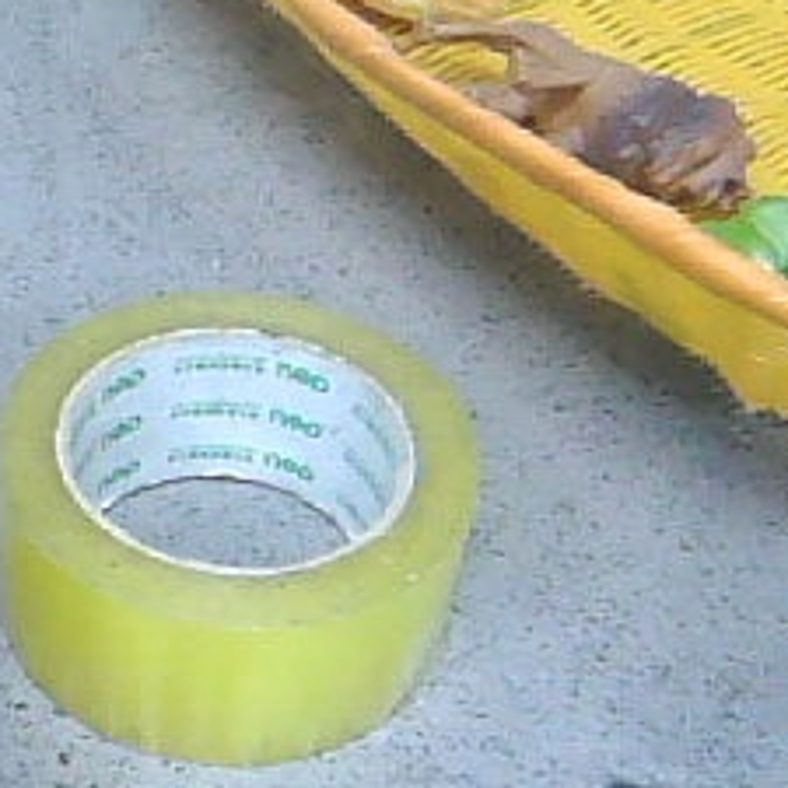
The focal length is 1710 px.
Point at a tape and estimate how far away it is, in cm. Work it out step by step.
Position in the image: (180, 656)
Endpoints: (1, 519), (463, 538)
Size in pixels = √((463 − 1)² + (538 − 519)²) = 462 px
Real size ≈ 10.0 cm
Distance from the camera = focal length × real size / size in pixels = 1710 × 10.0 / 462 = 37.0 cm
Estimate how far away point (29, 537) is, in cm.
36.7
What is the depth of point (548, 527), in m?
0.443
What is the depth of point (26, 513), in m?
0.370
